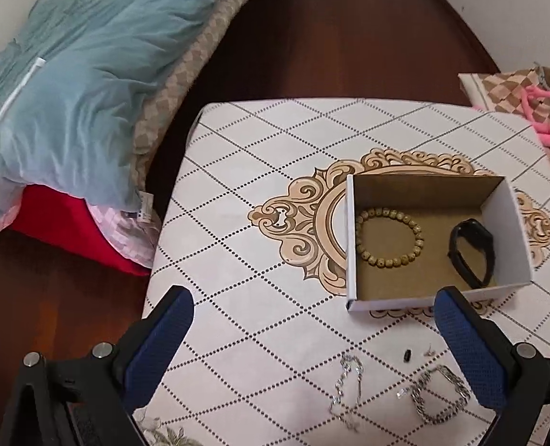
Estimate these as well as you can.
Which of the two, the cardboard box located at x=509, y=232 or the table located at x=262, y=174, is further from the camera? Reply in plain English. Between the cardboard box located at x=509, y=232 and the table located at x=262, y=174, the more distant from the lens is the table.
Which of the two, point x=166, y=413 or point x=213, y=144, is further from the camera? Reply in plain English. Between point x=166, y=413 and point x=213, y=144, the more distant from the lens is point x=213, y=144.
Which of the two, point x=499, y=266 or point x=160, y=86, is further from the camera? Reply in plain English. Between point x=499, y=266 and point x=160, y=86, the more distant from the lens is point x=160, y=86.
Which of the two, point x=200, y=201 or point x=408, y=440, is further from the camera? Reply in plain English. Between point x=200, y=201 and point x=408, y=440, the more distant from the lens is point x=200, y=201.
